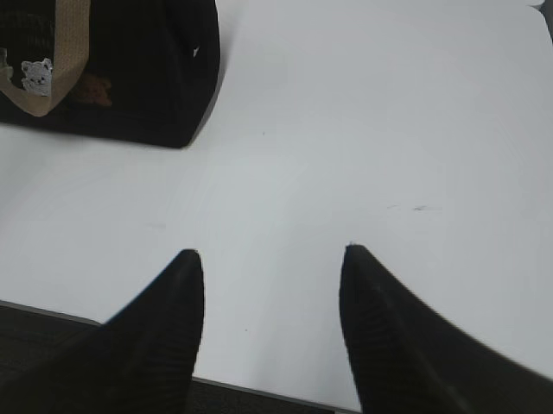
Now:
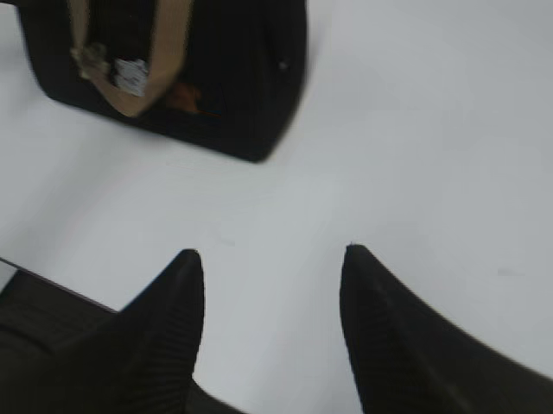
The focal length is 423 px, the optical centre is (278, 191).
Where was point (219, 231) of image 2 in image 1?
[149, 219]
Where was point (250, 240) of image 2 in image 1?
[182, 223]
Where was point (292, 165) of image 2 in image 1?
[216, 148]
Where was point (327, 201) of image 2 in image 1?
[254, 177]
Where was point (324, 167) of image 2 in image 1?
[248, 146]
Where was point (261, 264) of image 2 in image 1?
[196, 243]
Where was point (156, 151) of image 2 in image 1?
[74, 151]
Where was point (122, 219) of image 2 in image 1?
[44, 221]
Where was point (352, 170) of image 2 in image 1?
[275, 145]
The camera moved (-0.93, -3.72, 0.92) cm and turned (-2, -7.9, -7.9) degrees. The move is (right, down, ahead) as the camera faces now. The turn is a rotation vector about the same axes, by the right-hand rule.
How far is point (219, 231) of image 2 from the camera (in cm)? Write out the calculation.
Same point in image 1: (149, 219)
Lens distortion: small
Without the rotation = (149, 219) rotated by (2, 7.9, 7.9) degrees = (209, 190)
Parallax in y = 190 - 231 = -41 px
Pixels from centre = 190 - 191 = -1 px
Depth = (focal length * move down - pixels from centre * move ahead) / parallax = (423 * (-3.72) - (-1) * 0.92) / (-41) = (-1573.56 - (-0.92)) / (-41) = -1572.64 / (-41) = 38.4 cm
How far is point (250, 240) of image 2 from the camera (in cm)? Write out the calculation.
Same point in image 1: (182, 223)
Lens distortion: small
Without the rotation = (182, 223) rotated by (2, 7.9, 7.9) degrees = (239, 198)
Parallax in y = 198 - 240 = -42 px
Pixels from centre = 198 - 191 = 7 px
Depth = (focal length * move down - pixels from centre * move ahead) / parallax = (423 * (-3.72) - 7 * 0.92) / (-42) = (-1573.56 - 6.44) / (-42) = -1580 / (-42) = 37.6 cm
